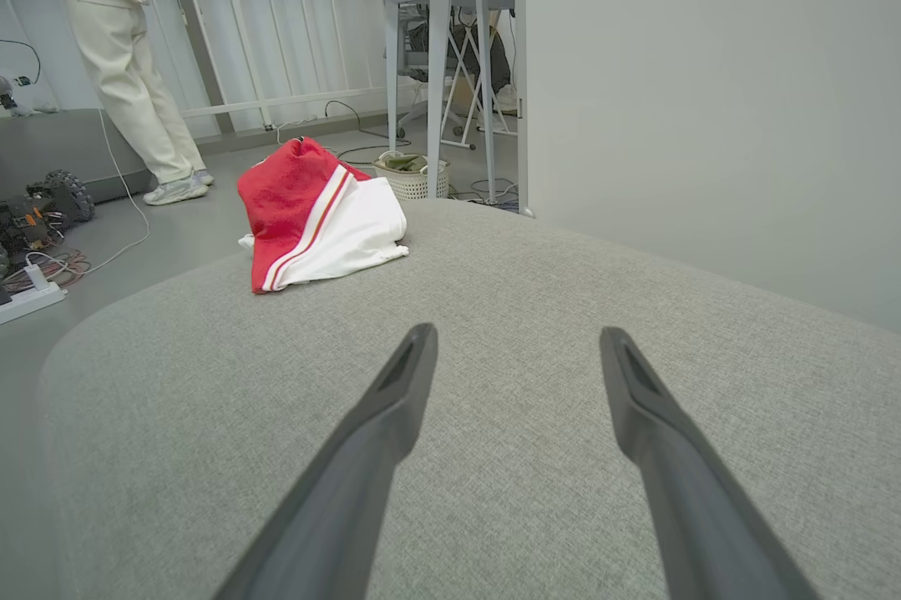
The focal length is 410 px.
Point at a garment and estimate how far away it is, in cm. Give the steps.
Pixel: (312, 217)
Edge pixels: (250, 224), (392, 189)
Apparent span = sqrt((392 - 250)**2 + (224 - 189)**2) = 146 px
Physical span ~ 14.4 cm
Depth = focal length * physical span / apparent span = 410 * 14.4 / 146 = 40.4 cm
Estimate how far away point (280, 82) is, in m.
2.52
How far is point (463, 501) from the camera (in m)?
0.20
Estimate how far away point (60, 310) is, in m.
1.24
